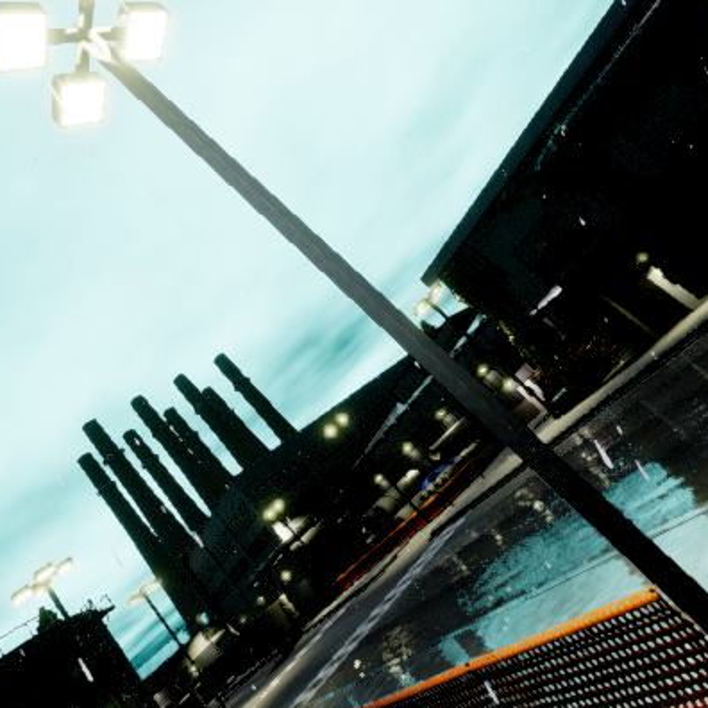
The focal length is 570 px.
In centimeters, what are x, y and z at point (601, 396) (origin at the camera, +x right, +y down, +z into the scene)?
(1094, 187, 2815)

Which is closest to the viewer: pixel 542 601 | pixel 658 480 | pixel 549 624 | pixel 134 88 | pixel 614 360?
pixel 134 88

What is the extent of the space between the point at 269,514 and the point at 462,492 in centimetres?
2090

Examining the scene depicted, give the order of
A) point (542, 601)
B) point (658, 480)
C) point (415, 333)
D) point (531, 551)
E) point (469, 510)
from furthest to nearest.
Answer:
point (469, 510)
point (531, 551)
point (658, 480)
point (542, 601)
point (415, 333)

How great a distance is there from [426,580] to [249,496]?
34.8 metres

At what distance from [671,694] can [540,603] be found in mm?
5162

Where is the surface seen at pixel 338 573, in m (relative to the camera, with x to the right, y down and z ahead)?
(-1.92, 21.22, 56.37)

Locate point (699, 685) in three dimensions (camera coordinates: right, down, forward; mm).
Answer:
(2939, 2884, 5575)

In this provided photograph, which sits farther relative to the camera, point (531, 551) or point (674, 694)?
point (531, 551)

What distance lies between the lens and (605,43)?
24543 millimetres

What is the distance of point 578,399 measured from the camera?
32204 mm

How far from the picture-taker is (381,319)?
5.65m

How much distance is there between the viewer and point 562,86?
26.0 m

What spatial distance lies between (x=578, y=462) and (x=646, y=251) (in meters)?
7.52

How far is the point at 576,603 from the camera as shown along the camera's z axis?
10028mm

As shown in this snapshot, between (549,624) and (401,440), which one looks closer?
(549,624)

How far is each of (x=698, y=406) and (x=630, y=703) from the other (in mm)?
11155

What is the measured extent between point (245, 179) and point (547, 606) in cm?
916

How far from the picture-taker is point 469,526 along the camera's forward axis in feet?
93.5

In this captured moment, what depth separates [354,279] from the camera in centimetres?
572

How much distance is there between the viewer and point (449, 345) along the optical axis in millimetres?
51175

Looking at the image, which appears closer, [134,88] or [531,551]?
[134,88]

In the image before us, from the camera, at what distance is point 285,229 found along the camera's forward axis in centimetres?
595
